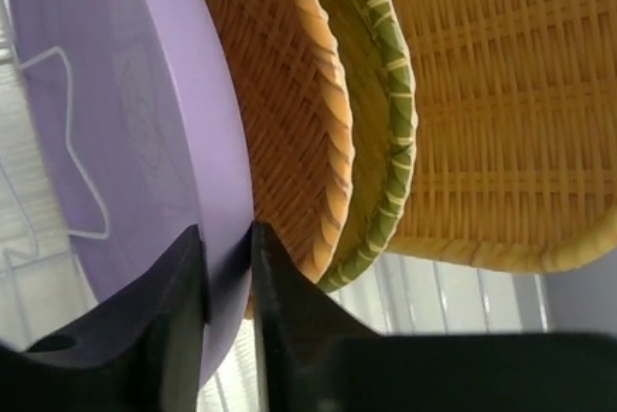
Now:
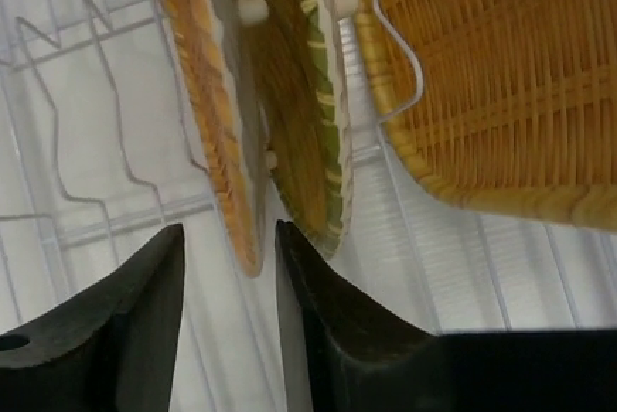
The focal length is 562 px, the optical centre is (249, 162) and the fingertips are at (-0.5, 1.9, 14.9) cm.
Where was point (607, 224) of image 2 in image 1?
[501, 268]
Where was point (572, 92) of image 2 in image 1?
[466, 182]
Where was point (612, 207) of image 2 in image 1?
[503, 257]
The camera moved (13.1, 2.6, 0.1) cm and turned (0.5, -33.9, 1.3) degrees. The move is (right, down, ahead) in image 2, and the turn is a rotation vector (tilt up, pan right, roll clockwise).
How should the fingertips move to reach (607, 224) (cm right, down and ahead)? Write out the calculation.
Match in image 1: (501, 268)
Lens distortion: small
With the camera's turn undone = (501, 268) rotated by (-0.5, 33.9, -1.3) degrees = (1158, 337)
Shift in x = 1158 - 607 = 551 px
Pixels from centre = 1158 - 249 = 909 px
Depth = (focal length × move right - pixels from centre × move ahead) / shift = (562 × 13.1 - 909 × 0.1) / 551 = (7362.2 - 90.9) / 551 = 7271.3 / 551 = 13.2 cm
Right of the camera = (x - centre x) × depth / focal length = (607 - 249) × 13.2 / 562 = 8.4 cm
Down from the camera = (y - centre y) × depth / focal length = (224 - 162) × 13.2 / 562 = 1.5 cm
From the fingertips = (right, down, depth) - fingertips = (8.4, 1.5, 13.2) - (-0.5, 1.9, 14.9) = (8.9, -0.4, -1.7) cm
Between the fingers? no
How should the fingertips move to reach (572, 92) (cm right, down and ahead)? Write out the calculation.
Match in image 1: (466, 182)
Lens distortion: small
With the camera's turn undone = (466, 182) rotated by (-0.5, 33.9, -1.3) degrees = (1053, 188)
Shift in x = 1053 - 572 = 481 px
Pixels from centre = 1053 - 249 = 804 px
Depth = (focal length × move right - pixels from centre × move ahead) / shift = (562 × 13.1 - 804 × 0.1) / 481 = (7362.2 - 80.4) / 481 = 7281.8 / 481 = 15.1 cm
Right of the camera = (x - centre x) × depth / focal length = (572 - 249) × 15.1 / 562 = 8.7 cm
Down from the camera = (y - centre y) × depth / focal length = (92 - 162) × 15.1 / 562 = -1.9 cm
From the fingertips = (right, down, depth) - fingertips = (8.7, -1.9, 15.1) - (-0.5, 1.9, 14.9) = (9.2, -3.8, 0.2) cm
Between the fingers? no
